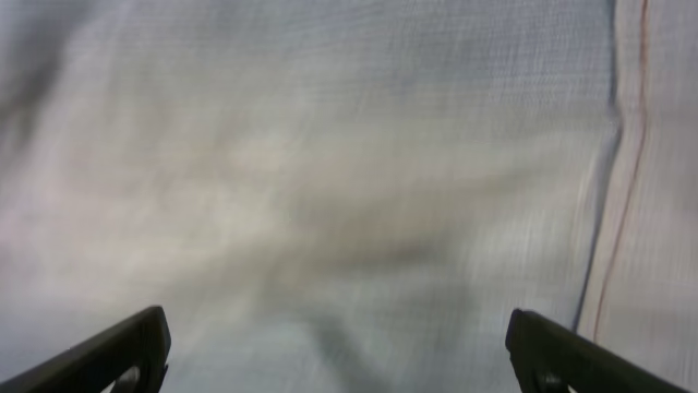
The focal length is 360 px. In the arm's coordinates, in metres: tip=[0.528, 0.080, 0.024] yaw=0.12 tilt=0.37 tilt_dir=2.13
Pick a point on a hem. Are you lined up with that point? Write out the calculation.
Hem: at (644, 196)
Spot straight below the gripper: (360, 283)
Offset right in the image ~ 0.088 m
Offset up in the image ~ 0.033 m
Image right, in the arm's axes = (cos(yaw), sin(yaw)) = (cos(0.12), sin(0.12)) = (0.993, 0.120)
Image up, in the arm's axes = (-sin(yaw), cos(yaw)) = (-0.120, 0.993)
Move = offset right * image right + offset up * image up = 0.088 * (0.993, 0.120) + 0.033 * (-0.120, 0.993) = (0.083, 0.043) m
Target = tip + move = (0.528, 0.080) + (0.083, 0.043) = (0.611, 0.123) m
Distance to move = sqrt(0.083**2 + 0.043**2) = 0.093 m
Lined up (within 0.02 m)? 0.093 >= 0.02, so no
